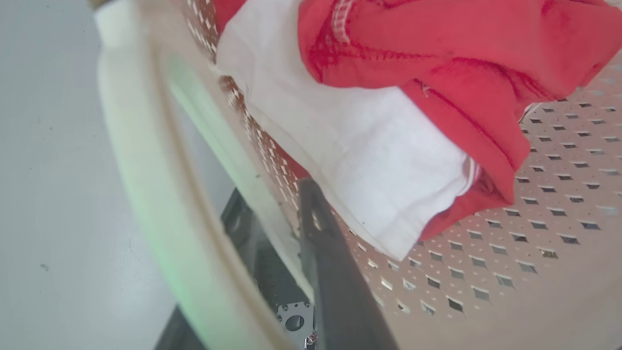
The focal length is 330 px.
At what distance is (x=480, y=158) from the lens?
163 millimetres

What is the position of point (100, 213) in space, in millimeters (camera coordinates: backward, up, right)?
(-449, -56, -304)

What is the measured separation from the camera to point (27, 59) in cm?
39.3

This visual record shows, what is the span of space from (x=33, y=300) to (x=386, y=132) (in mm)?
584

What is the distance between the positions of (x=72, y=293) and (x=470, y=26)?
59.8 cm

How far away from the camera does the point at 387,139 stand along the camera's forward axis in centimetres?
16.1

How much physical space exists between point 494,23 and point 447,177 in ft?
0.238

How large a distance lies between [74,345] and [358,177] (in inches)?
22.96

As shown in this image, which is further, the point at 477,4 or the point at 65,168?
the point at 65,168

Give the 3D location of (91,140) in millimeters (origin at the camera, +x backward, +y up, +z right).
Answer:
(-422, 48, -300)

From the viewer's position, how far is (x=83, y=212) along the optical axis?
44.3 cm

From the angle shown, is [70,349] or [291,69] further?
[70,349]

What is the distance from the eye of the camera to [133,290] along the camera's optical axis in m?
0.492

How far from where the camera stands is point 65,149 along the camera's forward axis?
41.9 cm

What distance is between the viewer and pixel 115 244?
465mm

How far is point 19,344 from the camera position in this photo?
46.5 centimetres
